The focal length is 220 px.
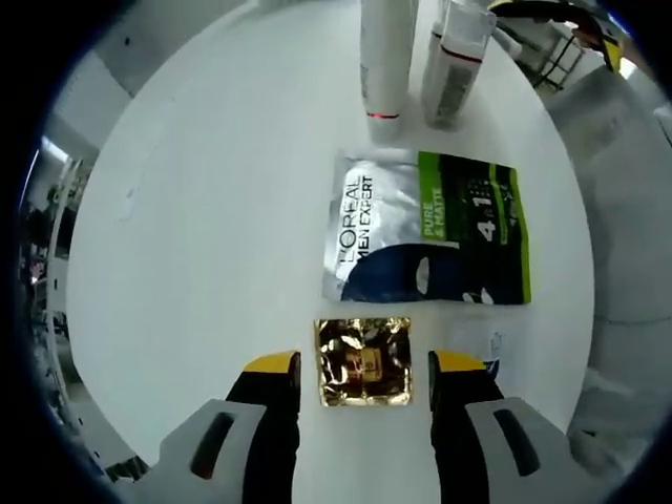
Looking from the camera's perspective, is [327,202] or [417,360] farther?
[327,202]

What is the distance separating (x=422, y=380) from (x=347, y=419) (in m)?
0.061

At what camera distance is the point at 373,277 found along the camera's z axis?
0.144m

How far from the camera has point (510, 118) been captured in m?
0.168

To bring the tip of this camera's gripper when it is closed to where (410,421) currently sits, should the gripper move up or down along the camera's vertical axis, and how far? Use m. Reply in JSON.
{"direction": "down", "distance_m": 0.068}

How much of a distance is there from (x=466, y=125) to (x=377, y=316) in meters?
0.191

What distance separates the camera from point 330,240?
0.152 meters

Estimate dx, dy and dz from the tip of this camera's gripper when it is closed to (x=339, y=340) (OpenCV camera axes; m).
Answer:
(-0.009, 0.004, 0.016)

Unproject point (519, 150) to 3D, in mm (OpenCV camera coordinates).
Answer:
(163, -109, 160)

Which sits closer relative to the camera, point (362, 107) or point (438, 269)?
point (438, 269)

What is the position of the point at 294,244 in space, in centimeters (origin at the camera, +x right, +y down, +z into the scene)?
(-4.5, -1.0, 15.4)

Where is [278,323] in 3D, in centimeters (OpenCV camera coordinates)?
(-5.5, 4.6, 14.4)

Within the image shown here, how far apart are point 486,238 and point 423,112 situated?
0.127 m

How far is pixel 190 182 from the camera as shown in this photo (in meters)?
0.172

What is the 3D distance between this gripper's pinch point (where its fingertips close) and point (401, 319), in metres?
0.037

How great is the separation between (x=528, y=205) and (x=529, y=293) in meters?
0.078

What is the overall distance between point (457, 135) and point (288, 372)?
0.706 ft

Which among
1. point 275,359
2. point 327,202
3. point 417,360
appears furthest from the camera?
point 327,202

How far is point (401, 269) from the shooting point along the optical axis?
14.3cm

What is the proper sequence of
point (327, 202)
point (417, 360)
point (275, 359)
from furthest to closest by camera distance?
point (327, 202) > point (417, 360) > point (275, 359)

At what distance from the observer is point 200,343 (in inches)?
5.65

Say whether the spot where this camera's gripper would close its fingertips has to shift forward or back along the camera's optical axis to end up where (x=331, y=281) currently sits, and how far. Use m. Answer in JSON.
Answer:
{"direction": "forward", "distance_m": 0.022}

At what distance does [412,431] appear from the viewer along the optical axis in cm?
12.5

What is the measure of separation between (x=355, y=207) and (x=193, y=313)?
0.531ft

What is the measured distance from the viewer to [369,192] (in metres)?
0.155

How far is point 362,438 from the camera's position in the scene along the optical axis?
0.413 ft
